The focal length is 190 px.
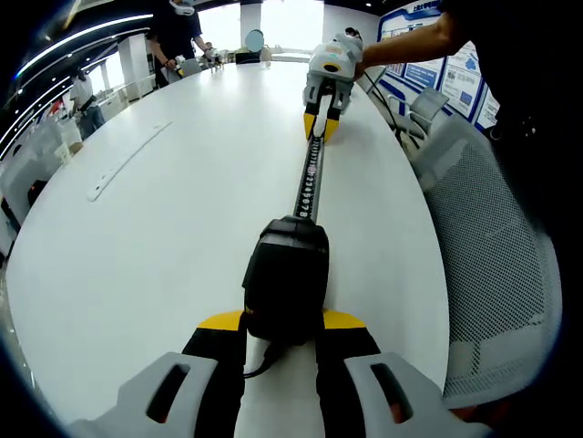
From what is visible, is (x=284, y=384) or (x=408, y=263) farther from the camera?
(x=408, y=263)

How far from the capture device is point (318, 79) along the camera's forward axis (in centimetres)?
27.0

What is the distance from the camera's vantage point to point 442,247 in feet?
0.799

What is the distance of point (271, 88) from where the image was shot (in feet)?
1.922

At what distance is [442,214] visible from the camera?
26.3cm

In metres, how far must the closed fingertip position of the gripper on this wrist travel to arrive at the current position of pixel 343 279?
0.083

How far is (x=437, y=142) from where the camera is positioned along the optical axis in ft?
0.869

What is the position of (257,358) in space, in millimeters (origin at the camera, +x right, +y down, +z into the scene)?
(-26, 114, 130)

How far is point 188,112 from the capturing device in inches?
17.09

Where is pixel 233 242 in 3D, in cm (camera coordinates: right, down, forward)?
(-5.8, 2.2, 20.1)

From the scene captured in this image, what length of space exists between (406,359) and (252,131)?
0.432 metres

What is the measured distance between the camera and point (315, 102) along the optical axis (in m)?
0.294

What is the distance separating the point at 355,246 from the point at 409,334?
118mm

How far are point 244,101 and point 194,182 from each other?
0.364 m

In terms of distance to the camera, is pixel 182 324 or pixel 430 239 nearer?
pixel 182 324

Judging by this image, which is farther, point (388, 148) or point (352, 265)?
point (388, 148)

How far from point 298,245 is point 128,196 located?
30.3 cm

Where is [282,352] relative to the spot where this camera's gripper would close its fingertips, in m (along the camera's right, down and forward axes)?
(-0.008, 0.051, 0.019)

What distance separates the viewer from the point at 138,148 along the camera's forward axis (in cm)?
32.4

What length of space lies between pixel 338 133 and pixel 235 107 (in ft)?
0.949

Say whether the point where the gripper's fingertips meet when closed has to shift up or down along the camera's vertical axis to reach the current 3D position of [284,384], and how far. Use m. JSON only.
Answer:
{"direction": "down", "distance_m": 0.075}

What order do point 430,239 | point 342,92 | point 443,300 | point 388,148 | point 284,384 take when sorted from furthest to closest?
1. point 388,148
2. point 342,92
3. point 430,239
4. point 443,300
5. point 284,384

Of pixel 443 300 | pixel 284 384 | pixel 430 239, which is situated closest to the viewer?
pixel 284 384

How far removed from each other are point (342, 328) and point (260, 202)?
0.182 metres

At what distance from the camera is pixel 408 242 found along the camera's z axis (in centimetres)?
21.6

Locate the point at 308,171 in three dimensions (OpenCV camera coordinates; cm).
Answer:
(2.9, -7.2, 26.3)

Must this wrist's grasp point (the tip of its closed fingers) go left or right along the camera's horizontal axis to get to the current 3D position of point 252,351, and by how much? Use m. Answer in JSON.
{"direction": "left", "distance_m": 0.033}
